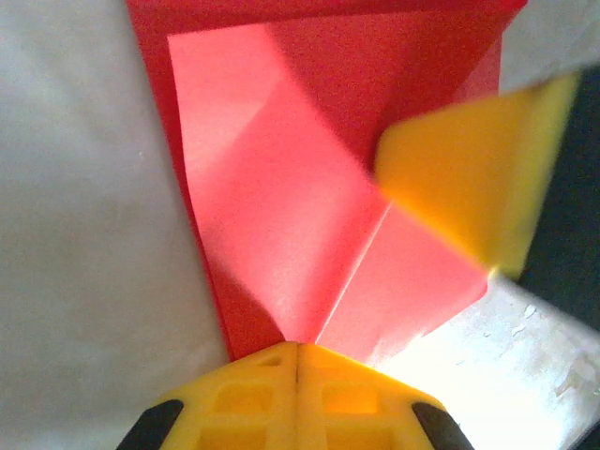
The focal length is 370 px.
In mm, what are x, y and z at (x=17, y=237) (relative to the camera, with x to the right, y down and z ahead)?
(-43, 1, 57)

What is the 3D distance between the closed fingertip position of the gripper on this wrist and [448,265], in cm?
6.0

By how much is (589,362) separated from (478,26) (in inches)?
9.05

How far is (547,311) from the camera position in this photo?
171mm

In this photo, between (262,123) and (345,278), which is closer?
(262,123)

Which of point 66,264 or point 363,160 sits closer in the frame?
point 66,264

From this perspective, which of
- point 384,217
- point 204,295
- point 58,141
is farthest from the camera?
point 384,217

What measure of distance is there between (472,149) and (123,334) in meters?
0.074

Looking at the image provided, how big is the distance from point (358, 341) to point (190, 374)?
48 mm

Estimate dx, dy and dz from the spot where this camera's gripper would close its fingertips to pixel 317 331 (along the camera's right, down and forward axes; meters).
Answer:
(0.005, -0.008, 0.002)

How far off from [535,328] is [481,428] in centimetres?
5.3

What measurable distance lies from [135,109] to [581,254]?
7.6 centimetres

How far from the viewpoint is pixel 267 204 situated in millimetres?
77

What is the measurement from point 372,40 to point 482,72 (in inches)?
1.69

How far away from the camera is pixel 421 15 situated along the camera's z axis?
0.278 feet

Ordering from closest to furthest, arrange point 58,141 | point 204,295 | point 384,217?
1. point 58,141
2. point 204,295
3. point 384,217

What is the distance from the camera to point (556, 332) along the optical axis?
0.184 metres

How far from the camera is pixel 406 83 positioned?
0.088 metres

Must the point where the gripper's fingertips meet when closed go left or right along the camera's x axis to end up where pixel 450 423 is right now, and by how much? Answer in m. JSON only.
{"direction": "right", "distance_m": 0.024}

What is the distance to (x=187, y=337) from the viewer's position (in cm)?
7.7

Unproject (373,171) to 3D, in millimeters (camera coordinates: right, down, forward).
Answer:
(19, -14, 90)

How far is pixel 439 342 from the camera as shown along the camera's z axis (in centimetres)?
12.9

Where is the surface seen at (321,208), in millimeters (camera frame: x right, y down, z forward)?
(6, -4, 85)

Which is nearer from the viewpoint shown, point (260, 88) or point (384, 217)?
point (260, 88)

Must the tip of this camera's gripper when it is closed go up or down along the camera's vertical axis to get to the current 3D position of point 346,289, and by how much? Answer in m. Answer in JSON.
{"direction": "up", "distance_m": 0.018}

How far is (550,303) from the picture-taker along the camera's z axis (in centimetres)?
6.1

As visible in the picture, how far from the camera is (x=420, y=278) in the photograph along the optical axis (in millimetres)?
113
